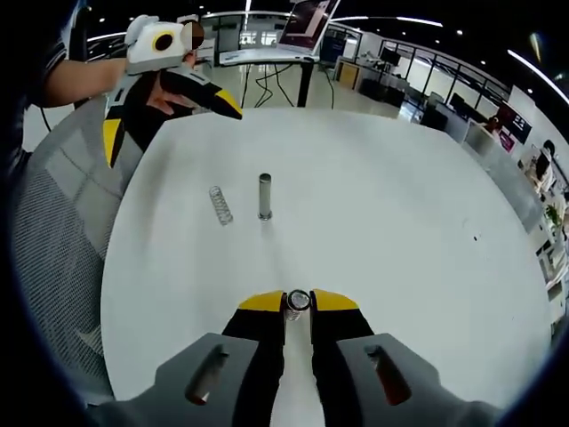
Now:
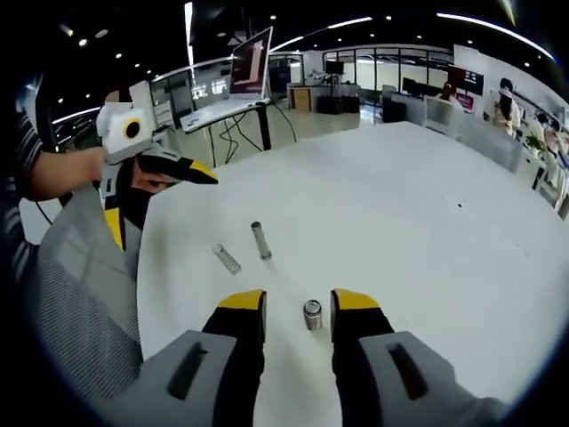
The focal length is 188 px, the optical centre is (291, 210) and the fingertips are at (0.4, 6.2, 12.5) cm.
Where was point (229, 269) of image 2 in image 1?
[219, 218]
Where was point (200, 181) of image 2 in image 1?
[222, 113]
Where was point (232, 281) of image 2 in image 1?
[220, 233]
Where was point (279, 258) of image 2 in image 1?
[279, 222]
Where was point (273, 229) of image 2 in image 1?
[282, 187]
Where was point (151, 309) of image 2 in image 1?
[127, 239]
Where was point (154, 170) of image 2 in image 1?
[176, 90]
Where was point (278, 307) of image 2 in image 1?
[261, 279]
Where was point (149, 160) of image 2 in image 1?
[173, 79]
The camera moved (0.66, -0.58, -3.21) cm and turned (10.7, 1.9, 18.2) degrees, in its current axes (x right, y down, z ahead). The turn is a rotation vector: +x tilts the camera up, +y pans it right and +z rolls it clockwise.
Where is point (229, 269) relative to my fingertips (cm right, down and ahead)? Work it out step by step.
Match in image 1: (219, 218)
Lens distortion: small
Corrected for the turn = (219, 218) rotated by (-10.7, -1.9, -18.2) degrees = (221, 278)
Disparity in y = 278 − 269 = 9 px, too small to triangulate
Depth by eye ≈ 23.5 cm
Right of the camera ≈ -8.4 cm
Down from the camera ≈ 8.1 cm
Offset = (right, down, depth) − fingertips = (-8.4, 8.1, 23.5) − (0.4, 6.2, 12.5) = (-8.8, 1.9, 11.0) cm
If I closed now, would that point be between the fingertips? no
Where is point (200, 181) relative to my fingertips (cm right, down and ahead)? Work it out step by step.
Match in image 1: (222, 113)
Lens distortion: too large to triangulate
Depth by eye ≈ 24.7 cm
Right of the camera ≈ -13.1 cm
Down from the camera ≈ -4.1 cm
Offset = (right, down, depth) − fingertips = (-13.1, -4.1, 24.7) − (0.4, 6.2, 12.5) = (-13.5, -10.3, 12.2) cm
If I closed now, would that point be between the fingertips? no
